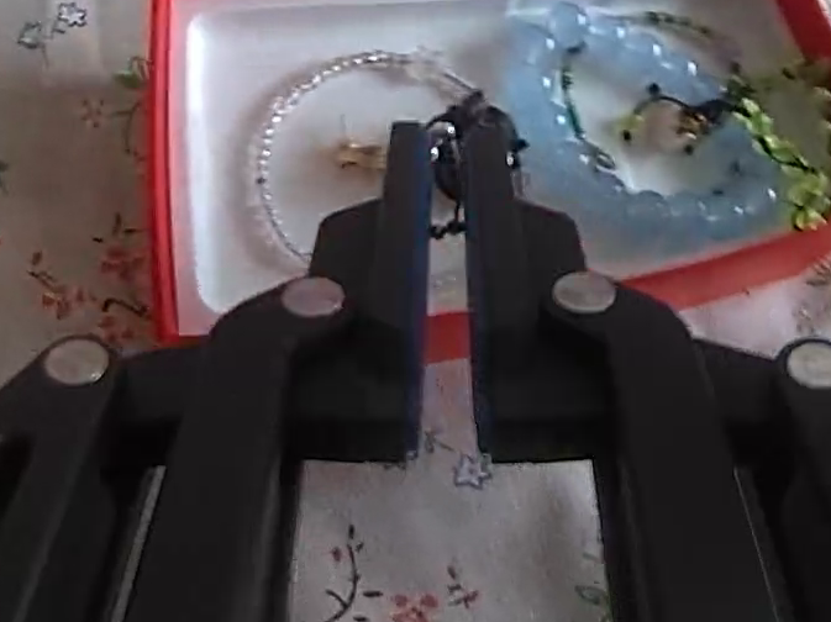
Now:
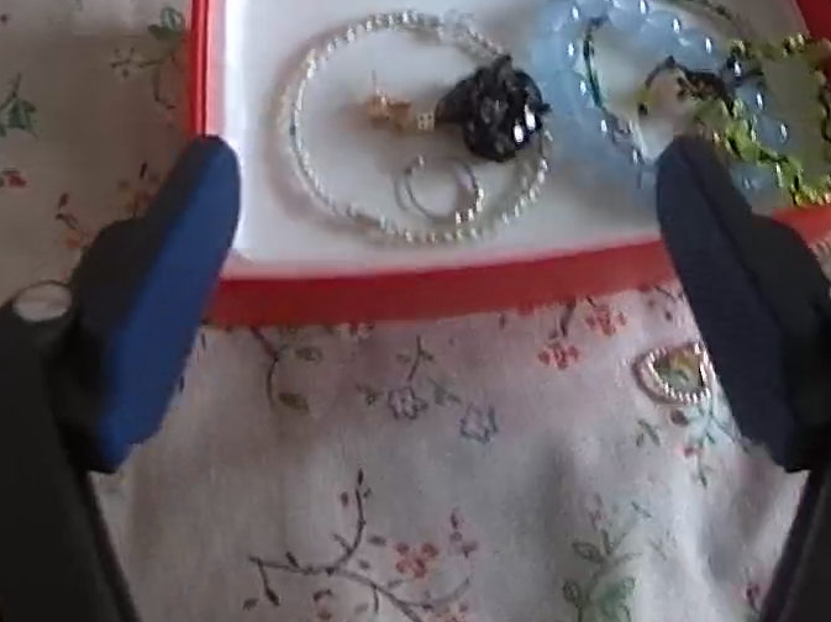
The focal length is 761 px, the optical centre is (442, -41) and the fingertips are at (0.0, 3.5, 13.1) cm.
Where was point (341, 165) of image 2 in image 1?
[310, 214]
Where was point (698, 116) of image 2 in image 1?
[690, 142]
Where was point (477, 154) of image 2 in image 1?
[450, 196]
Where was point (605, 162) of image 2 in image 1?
[587, 196]
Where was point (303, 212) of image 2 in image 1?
[273, 264]
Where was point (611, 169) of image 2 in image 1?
[593, 203]
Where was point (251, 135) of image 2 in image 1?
[217, 185]
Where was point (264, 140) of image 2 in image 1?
[232, 190]
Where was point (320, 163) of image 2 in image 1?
[289, 212]
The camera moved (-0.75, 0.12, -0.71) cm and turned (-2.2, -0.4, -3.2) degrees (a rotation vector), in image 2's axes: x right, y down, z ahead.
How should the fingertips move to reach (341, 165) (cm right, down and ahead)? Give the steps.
Same point in image 1: (310, 214)
Lens distortion: too large to triangulate
Depth by eye: about 16.9 cm
Right of the camera = (x - centre x) * depth / focal length = (341 - 442) * 16.9 / 761 = -2.2 cm
Down from the camera = (y - centre y) * depth / focal length = (165 - (-41)) * 16.9 / 761 = 4.6 cm
From the fingertips = (right, down, depth) - fingertips = (-2.2, 4.6, 16.9) - (0.0, 3.5, 13.1) = (-2.2, 1.1, 3.8) cm
Would closing now pinch that exact spot? no
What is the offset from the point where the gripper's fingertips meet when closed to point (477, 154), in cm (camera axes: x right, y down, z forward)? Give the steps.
Same point in image 1: (450, 196)
Lens distortion: small
Without the rotation = (450, 196) rotated by (2.2, 0.4, 3.2) degrees = (443, 165)
Disparity in x = 443 - 477 = -34 px
Pixels from centre = 443 - 442 = 1 px
Depth = (focal length * move right - pixels from centre * move ahead) / disparity = (761 * (-0.75) - 1 * (-0.71)) / (-34) = (-570.75 - (-0.71)) / (-34) = -570.04 / (-34) = 16.8 cm
Right of the camera = (x - centre x) * depth / focal length = (477 - 442) * 16.8 / 761 = 0.8 cm
Down from the camera = (y - centre y) * depth / focal length = (154 - (-41)) * 16.8 / 761 = 4.3 cm
From the fingertips = (right, down, depth) - fingertips = (0.8, 4.3, 16.8) - (0.0, 3.5, 13.1) = (0.8, 0.8, 3.7) cm
Would closing now pinch that exact spot? no
